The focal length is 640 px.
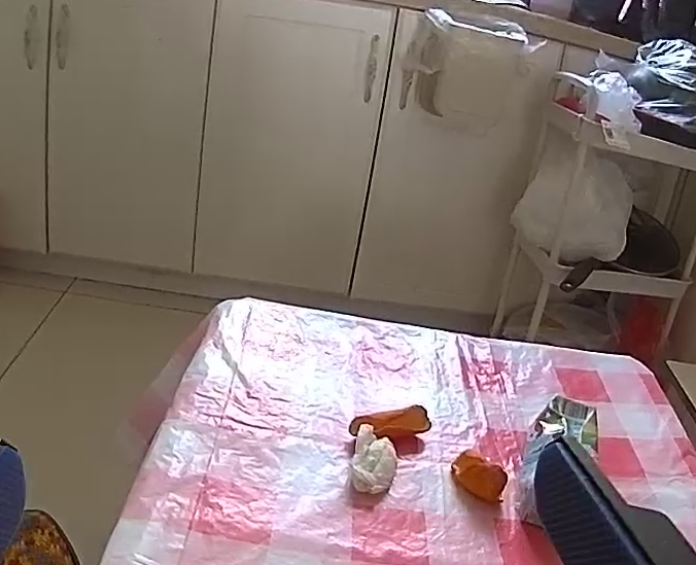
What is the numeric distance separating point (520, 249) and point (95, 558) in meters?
1.043

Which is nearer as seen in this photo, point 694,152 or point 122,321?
point 694,152

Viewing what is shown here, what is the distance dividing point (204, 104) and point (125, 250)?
0.405 meters

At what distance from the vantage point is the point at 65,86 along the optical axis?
4.085 feet

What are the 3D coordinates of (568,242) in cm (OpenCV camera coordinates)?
(41.9, -7.3, 114.6)

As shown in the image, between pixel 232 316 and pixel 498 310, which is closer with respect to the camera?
pixel 232 316

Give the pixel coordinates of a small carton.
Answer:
(567,424)

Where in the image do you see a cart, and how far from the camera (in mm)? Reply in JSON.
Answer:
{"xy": [659, 148], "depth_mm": 1058}

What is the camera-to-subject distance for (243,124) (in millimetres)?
1306

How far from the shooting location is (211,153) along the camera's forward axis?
4.378ft

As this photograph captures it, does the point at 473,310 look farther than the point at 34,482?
Yes

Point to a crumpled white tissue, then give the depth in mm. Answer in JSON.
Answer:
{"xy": [372, 465], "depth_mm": 466}

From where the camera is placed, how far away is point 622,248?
1.141m

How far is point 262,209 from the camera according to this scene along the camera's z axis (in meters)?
1.393

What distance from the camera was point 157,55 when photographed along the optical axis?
48.44 inches

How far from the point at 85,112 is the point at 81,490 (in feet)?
2.669

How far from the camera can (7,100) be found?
1245 millimetres

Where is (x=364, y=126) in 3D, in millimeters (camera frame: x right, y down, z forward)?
(39, -329, 1310)

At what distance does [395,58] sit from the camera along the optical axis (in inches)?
48.98

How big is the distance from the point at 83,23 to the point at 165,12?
0.183 metres
